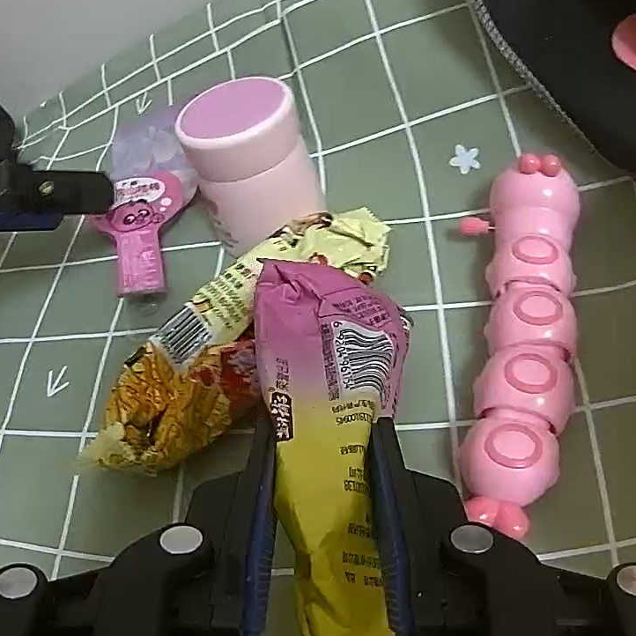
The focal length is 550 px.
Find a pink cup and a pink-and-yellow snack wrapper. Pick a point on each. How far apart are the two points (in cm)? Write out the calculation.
Pink cup: pixel (240, 132), depth ≈ 19.4 cm
Pink-and-yellow snack wrapper: pixel (333, 339), depth ≈ 13.7 cm
Difference across the image ≈ 7.9 cm
Depth difference = 19.4 − 13.7 = 5.7 cm
Distance = √(difference across the image² + depth difference²) = √(7.9² + 5.7²) = 9.7 cm
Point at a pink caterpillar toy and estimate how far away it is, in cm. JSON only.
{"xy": [524, 391], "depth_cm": 15.7}
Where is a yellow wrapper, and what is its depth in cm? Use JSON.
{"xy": [191, 379], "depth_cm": 17.1}
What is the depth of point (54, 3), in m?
0.31
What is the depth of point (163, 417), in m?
0.17
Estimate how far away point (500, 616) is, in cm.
6.1
